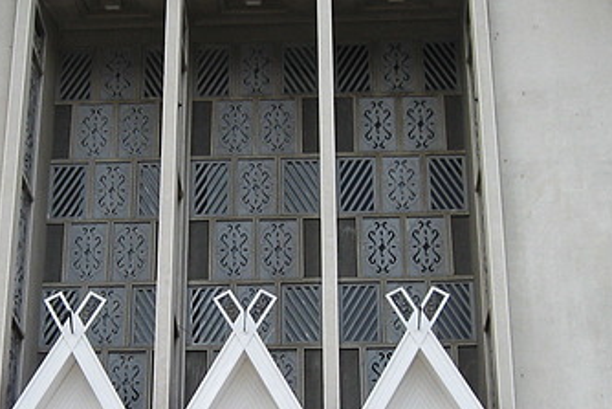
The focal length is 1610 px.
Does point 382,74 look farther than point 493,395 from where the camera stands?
Yes

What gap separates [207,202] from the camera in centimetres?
1577

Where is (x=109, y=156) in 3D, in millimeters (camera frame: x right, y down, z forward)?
(-1967, -477, 15997)

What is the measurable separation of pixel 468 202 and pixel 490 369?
2.04 meters

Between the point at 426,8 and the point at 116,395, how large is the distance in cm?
532

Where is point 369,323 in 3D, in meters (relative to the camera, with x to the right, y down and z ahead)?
(0.59, 1.12, 15.14)

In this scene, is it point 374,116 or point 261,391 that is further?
point 374,116

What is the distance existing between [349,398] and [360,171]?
237cm

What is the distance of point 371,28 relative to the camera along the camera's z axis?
54.1ft

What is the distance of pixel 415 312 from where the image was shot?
13581 mm

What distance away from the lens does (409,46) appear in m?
16.6

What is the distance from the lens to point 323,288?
14165mm

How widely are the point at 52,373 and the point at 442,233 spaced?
4.22m

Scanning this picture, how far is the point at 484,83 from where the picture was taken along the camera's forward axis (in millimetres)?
14706

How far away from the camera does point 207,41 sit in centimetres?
1655

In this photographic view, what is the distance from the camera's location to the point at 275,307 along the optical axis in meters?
15.2

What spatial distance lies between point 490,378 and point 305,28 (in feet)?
14.3

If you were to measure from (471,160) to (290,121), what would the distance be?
1.90 meters

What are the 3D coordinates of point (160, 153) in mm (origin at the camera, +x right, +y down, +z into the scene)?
(-1428, -503, 15729)

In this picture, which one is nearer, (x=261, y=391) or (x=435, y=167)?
(x=261, y=391)

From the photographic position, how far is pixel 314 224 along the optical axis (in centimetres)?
1558
